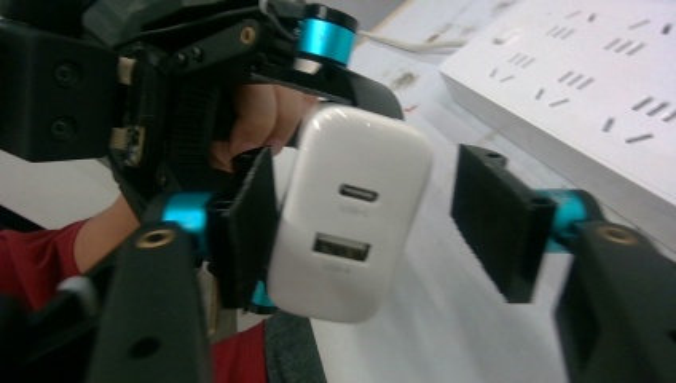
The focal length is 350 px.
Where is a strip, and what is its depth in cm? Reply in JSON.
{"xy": [589, 88], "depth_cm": 16.1}
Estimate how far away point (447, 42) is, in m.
0.322
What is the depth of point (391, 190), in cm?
7.2
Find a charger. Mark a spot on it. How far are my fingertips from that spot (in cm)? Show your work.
Where the fingertips would meet: at (364, 211), depth ≈ 11.2 cm
Charger: at (351, 216), depth ≈ 7.2 cm
Ahead = object depth - fingertip depth = 7.2 - 11.2 = -4.0 cm
Right of the fingertips ≈ -0.6 cm
Down from the fingertips ≈ -0.1 cm
Straight-line distance = √(ahead² + right² + down²) = √((-4.0)² + (-0.6)² + (-0.1)²) = 4.0 cm
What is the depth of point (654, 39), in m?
0.157
